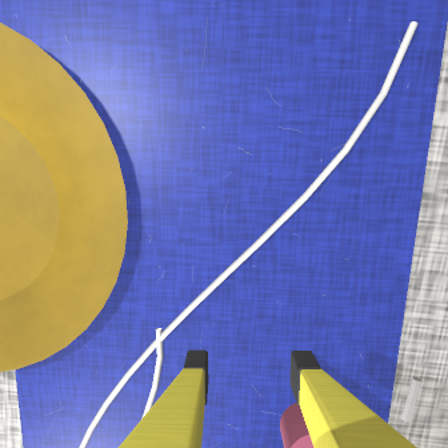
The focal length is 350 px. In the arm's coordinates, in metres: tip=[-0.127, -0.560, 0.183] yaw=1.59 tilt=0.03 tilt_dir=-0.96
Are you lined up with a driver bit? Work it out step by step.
Driver bit: pixel (411, 399)
Spot straight below the gripper: (241, 287)
Offset right in the image ~ 0.135 m
Offset up in the image ~ -0.091 m
Image right, in the arm's axes = (cos(yaw), sin(yaw)) = (cos(1.59), sin(1.59)) = (-0.019, 1.000)
Image up, in the arm's axes = (-sin(yaw), cos(yaw)) = (-1.000, -0.019)
Move = offset right * image right + offset up * image up = 0.135 * (-0.019, 1.000) + (-0.091) * (-1.000, -0.019) = (0.088, 0.137) m
Target = tip + move = (-0.127, -0.560) + (0.088, 0.137) = (-0.039, -0.423) m
Length of the move = sqrt(0.088**2 + 0.137**2) = 0.163 m
Lined up (within 0.02 m)? 0.163 >= 0.02, so no
